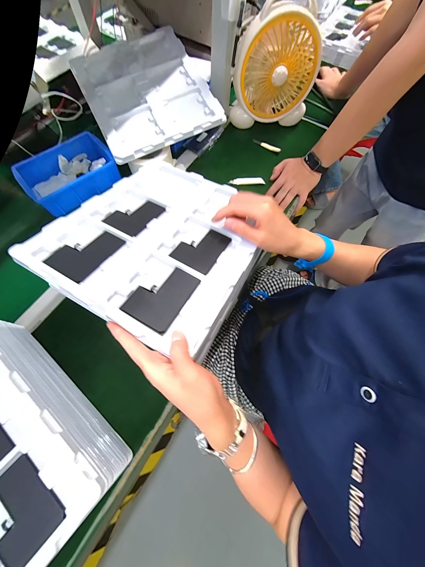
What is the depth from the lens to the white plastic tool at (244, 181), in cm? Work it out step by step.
Opposite edges: (228, 182), (264, 181)
Actual size parallel to the image plane: about 9.6 cm
Size in pixels = sqrt((264 - 228)^2 + (182 - 181)^2) = 36 px
Focal length: about 210 px
Depth = focal length * actual size / size in pixels = 210 * 9.6 / 36 = 56.0 cm
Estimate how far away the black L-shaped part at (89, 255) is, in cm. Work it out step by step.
Opposite edges: (43, 262), (125, 242)
Actual size parallel to the image plane: about 12.2 cm
Size in pixels = sqrt((125 - 43)^2 + (262 - 242)^2) = 84 px
Depth = focal length * actual size / size in pixels = 210 * 12.2 / 84 = 30.5 cm
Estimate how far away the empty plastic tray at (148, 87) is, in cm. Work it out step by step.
Opposite edges: (92, 114), (198, 70)
Actual size parallel to the image plane: about 27.8 cm
Size in pixels = sqrt((198 - 92)^2 + (114 - 70)^2) = 115 px
Depth = focal length * actual size / size in pixels = 210 * 27.8 / 115 = 50.8 cm
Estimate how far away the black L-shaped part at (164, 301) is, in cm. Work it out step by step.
Opposite edges: (179, 268), (141, 323)
Actual size parallel to the image plane: about 8.9 cm
Size in pixels = sqrt((179 - 141)^2 + (323 - 268)^2) = 67 px
Depth = focal length * actual size / size in pixels = 210 * 8.9 / 67 = 27.9 cm
